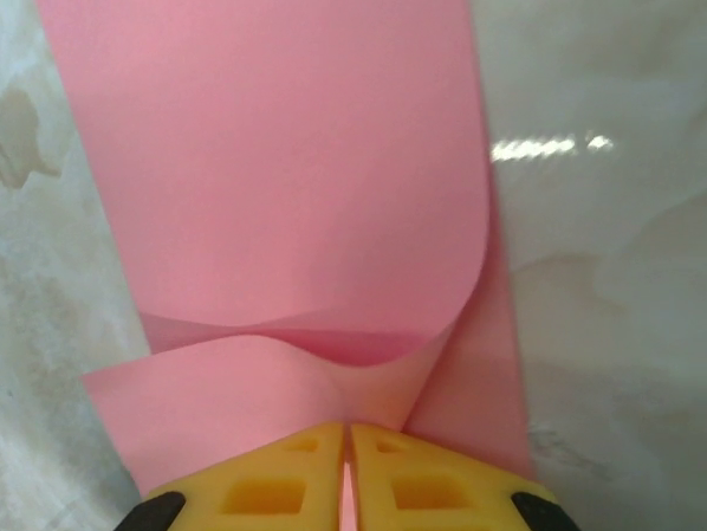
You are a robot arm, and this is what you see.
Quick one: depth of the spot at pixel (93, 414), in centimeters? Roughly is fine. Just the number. 16
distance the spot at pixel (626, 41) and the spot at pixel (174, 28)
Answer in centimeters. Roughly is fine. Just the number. 8
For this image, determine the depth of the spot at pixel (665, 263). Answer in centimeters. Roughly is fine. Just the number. 6
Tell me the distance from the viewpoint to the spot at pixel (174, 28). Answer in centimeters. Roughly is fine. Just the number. 9
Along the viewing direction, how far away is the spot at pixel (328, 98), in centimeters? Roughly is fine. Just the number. 7
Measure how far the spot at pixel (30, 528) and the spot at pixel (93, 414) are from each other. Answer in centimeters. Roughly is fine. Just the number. 15
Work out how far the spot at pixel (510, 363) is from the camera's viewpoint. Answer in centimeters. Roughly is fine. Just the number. 7
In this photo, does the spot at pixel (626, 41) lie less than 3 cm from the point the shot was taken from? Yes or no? No
